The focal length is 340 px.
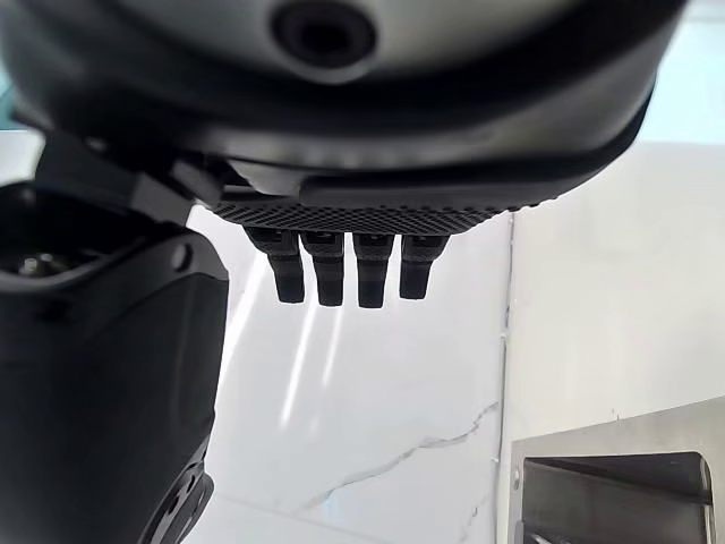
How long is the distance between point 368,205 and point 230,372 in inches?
21.34

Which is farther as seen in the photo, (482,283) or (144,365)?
(482,283)

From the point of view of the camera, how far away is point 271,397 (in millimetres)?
523

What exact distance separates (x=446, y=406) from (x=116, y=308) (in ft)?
1.659

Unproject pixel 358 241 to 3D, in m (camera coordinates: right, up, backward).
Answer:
(-0.001, 0.015, -0.124)

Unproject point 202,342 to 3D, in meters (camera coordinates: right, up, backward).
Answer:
(-0.033, -0.012, -0.070)

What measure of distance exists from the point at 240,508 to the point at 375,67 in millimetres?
571

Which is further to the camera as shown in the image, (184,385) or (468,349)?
(468,349)

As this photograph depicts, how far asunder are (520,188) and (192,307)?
6.4 cm

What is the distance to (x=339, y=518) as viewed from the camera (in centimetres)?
45.6

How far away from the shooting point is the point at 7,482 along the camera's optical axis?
0.044m

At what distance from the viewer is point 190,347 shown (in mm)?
67

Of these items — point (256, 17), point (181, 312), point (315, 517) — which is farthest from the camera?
point (315, 517)

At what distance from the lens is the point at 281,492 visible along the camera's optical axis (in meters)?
0.476

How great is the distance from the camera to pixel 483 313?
543mm

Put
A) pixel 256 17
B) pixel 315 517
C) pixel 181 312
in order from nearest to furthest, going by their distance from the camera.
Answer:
pixel 256 17, pixel 181 312, pixel 315 517

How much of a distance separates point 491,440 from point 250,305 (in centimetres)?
42.2

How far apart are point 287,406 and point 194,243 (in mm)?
499

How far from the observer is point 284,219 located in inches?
3.19

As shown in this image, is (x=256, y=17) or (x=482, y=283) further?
(x=482, y=283)

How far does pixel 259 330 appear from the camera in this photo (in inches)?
22.15

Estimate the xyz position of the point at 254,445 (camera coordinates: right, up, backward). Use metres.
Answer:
(-0.157, -0.237, -0.500)

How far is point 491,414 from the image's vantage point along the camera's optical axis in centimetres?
48.6
